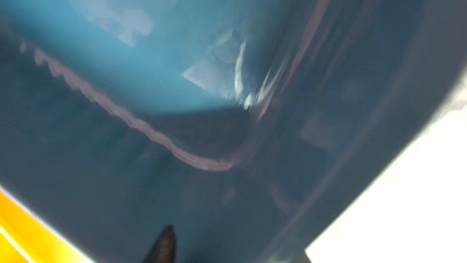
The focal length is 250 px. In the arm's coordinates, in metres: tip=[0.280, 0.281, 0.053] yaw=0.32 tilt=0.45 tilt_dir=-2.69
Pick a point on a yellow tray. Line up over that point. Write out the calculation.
Yellow tray: at (38, 259)
Where the gripper would land: (264, 163)
Error right in the image ≈ -0.136 m
Error up in the image ≈ -0.088 m
Image right, in the arm's axes = (cos(yaw), sin(yaw)) = (cos(0.32), sin(0.32)) = (0.949, 0.315)
Image up, in the arm's axes = (-sin(yaw), cos(yaw)) = (-0.315, 0.949)
Move = error right · image right + error up · image up = -0.136 · (0.949, 0.315) + (-0.088) · (-0.315, 0.949) = (-0.101, -0.126) m
Goal = tip + move = (0.280, 0.281) + (-0.101, -0.126) = (0.179, 0.155) m
Length of the move = √((-0.101)² + (-0.126)²) = 0.161 m
Lined up before moving (within 0.02 m)? 0.161 ≥ 0.02, so no
